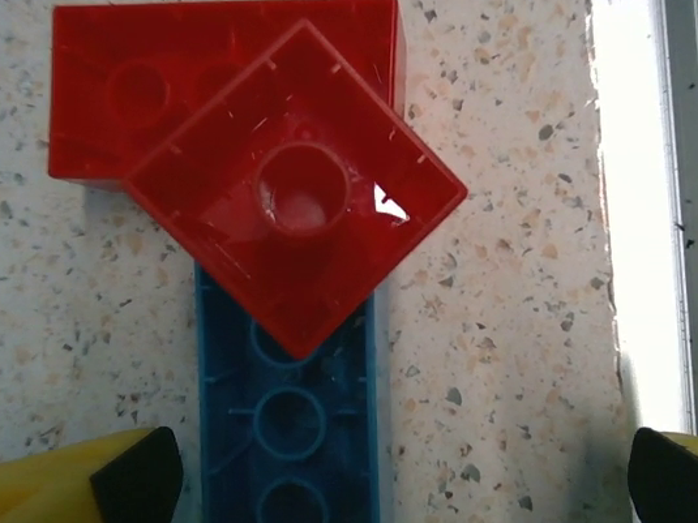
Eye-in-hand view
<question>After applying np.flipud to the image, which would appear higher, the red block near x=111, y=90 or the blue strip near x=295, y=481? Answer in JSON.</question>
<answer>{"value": "the blue strip"}</answer>
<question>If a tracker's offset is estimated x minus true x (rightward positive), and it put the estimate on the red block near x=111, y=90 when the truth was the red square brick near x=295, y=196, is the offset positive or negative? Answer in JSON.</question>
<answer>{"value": "negative"}</answer>
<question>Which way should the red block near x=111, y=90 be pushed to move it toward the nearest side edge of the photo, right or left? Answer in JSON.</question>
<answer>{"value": "left"}</answer>
